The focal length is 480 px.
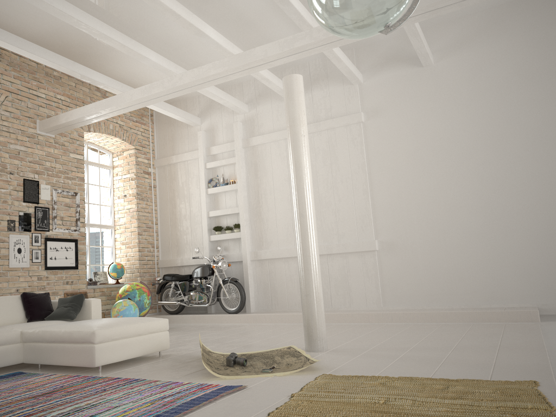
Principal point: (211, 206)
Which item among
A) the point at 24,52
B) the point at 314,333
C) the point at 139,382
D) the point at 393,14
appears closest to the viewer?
the point at 393,14

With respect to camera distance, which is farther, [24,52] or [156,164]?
[156,164]

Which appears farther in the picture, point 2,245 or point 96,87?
point 96,87

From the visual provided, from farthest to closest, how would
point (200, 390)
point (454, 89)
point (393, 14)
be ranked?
point (454, 89) → point (200, 390) → point (393, 14)

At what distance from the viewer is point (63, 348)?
15.6 feet

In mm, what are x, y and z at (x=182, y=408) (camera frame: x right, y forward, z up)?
(-188, 3133, -1311)

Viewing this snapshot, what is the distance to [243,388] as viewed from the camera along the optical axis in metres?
3.62

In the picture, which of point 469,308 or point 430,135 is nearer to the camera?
point 469,308

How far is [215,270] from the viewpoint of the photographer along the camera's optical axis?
9.19 m

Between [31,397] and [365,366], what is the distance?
9.06 feet

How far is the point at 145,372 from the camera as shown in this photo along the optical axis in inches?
178

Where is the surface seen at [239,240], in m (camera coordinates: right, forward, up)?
(0.56, 9.56, -0.69)

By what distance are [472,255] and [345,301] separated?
2.12 meters

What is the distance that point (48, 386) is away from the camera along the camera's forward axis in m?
4.10

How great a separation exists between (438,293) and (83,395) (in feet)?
19.6

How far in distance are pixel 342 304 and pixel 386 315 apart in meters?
1.02

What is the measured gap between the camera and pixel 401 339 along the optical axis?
223 inches

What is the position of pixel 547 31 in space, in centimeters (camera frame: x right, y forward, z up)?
(496, 714, 257)

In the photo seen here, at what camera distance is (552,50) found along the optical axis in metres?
7.08

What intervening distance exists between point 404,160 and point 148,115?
558 cm

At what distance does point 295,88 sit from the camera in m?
5.55

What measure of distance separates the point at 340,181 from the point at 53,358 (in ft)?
18.8

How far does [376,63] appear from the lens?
8.45 meters
